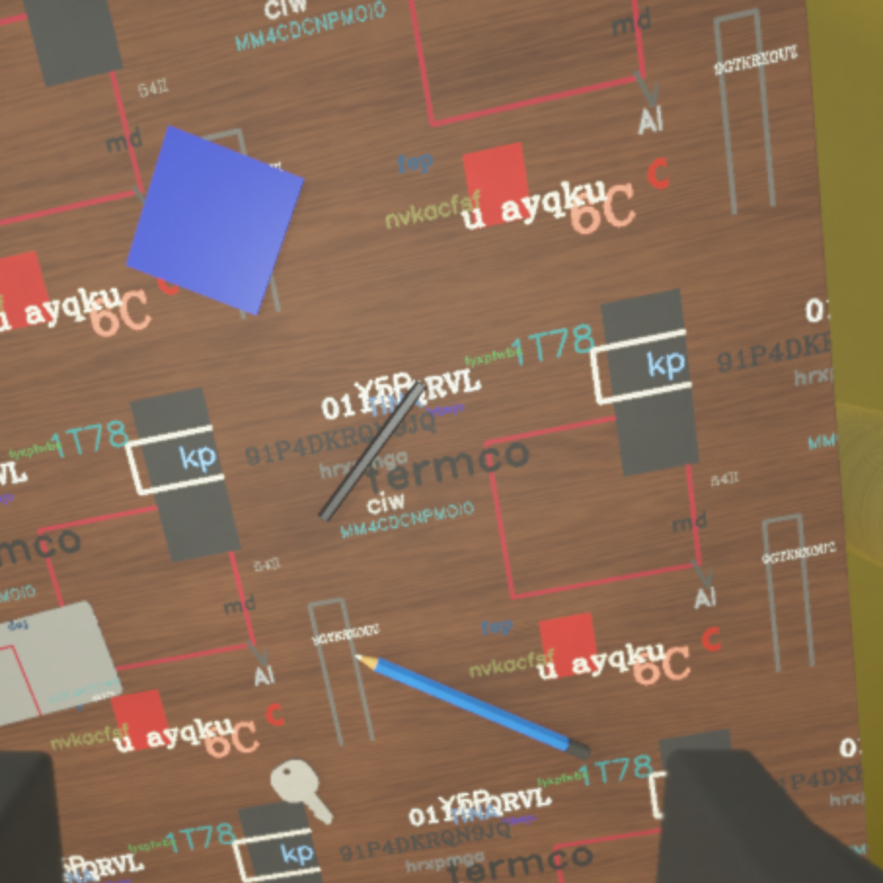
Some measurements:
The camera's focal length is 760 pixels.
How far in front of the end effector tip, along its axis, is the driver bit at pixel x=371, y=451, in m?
Approx. 0.281 m
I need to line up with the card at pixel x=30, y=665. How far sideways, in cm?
Left by 16.8 cm
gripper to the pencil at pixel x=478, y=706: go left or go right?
Right
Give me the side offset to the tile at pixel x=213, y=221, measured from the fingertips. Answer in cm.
Left by 6.4 cm
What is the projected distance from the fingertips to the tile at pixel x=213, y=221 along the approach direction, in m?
Approx. 0.285 m
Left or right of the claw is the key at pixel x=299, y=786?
Left
